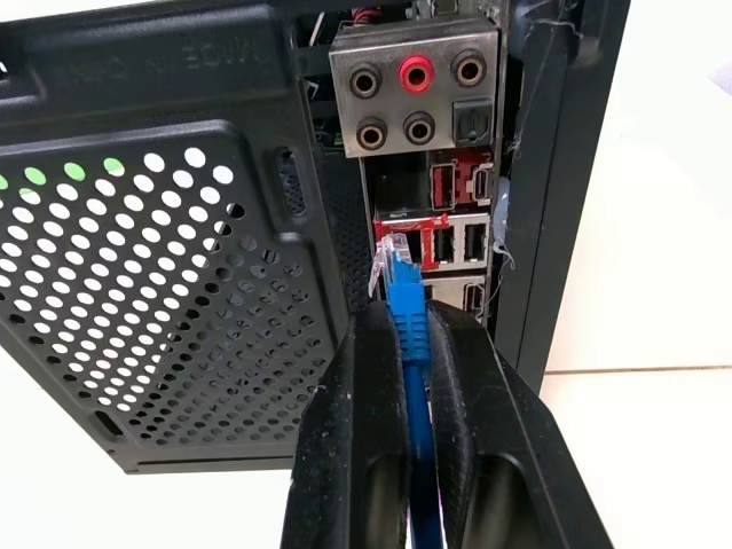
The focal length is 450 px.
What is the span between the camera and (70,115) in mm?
100

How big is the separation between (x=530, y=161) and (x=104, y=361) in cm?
15.5

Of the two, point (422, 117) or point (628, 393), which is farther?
point (628, 393)

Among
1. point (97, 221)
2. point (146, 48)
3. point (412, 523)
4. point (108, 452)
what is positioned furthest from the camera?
point (108, 452)

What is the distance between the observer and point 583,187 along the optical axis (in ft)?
0.382

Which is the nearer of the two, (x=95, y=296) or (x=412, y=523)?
(x=412, y=523)

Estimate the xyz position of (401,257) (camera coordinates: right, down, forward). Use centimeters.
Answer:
(0.9, -0.4, 11.4)

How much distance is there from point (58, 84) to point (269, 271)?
0.217 ft

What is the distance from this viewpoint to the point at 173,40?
89 mm

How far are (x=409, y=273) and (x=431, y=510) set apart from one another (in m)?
0.052

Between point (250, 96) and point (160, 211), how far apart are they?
0.041 meters

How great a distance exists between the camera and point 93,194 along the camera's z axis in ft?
0.371

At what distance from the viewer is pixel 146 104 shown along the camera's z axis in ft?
0.323

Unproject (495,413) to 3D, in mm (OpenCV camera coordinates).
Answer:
(18, 19, 63)

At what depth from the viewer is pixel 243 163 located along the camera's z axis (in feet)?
0.354

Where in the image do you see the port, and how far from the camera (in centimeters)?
[400, 195], 12.6 centimeters

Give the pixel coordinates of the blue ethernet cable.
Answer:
[409, 316]

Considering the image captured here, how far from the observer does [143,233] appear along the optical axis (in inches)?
4.79

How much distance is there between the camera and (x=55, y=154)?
0.348 ft
